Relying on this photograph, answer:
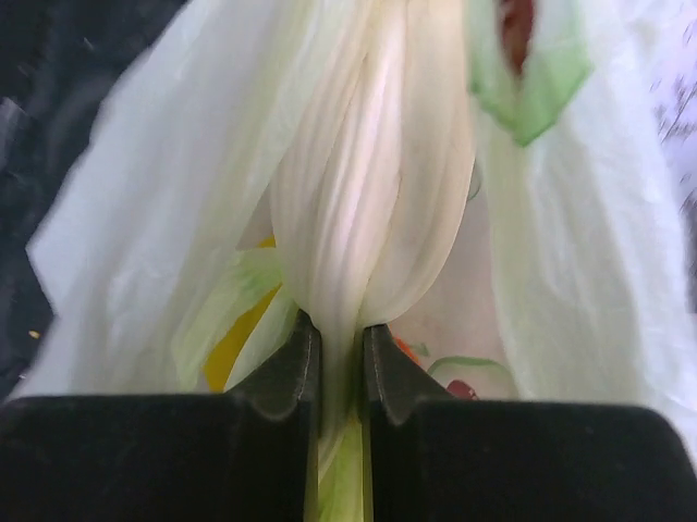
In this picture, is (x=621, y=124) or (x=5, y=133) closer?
(x=5, y=133)

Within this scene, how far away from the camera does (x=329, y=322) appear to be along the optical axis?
11.7 centimetres

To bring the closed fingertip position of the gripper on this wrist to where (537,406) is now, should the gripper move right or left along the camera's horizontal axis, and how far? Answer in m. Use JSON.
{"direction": "right", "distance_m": 0.016}

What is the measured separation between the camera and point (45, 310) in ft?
0.76

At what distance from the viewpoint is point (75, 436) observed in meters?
0.03

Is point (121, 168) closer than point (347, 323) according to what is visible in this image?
No

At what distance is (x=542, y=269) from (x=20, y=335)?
0.950 ft

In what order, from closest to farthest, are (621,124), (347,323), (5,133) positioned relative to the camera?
(347,323)
(5,133)
(621,124)

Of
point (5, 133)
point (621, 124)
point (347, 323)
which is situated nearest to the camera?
point (347, 323)

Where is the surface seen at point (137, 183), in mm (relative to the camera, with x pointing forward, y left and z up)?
(224, 111, 43)

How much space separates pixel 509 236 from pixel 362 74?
0.13 m

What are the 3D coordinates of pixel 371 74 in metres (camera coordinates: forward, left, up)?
(0.149, -0.008, 0.067)

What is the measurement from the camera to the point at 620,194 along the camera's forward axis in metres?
0.24

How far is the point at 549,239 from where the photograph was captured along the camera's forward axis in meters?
0.23

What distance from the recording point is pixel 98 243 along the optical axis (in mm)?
225

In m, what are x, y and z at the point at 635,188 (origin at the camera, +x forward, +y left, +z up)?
(0.245, -0.166, 0.045)

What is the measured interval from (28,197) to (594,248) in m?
0.31

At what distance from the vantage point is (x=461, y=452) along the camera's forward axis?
3.3 centimetres

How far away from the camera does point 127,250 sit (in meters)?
0.22

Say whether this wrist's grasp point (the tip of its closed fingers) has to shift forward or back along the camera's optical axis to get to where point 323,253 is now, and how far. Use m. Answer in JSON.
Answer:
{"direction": "back", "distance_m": 0.033}

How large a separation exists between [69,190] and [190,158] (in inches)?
2.84

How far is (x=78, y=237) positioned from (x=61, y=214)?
0.02m

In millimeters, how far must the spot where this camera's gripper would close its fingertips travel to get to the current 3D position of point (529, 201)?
144

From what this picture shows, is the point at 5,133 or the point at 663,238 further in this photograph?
the point at 663,238

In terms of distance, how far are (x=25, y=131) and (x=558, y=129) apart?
285 millimetres

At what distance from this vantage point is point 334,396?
0.12 meters

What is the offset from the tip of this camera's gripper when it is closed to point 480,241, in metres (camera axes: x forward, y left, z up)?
(0.092, -0.076, 0.033)
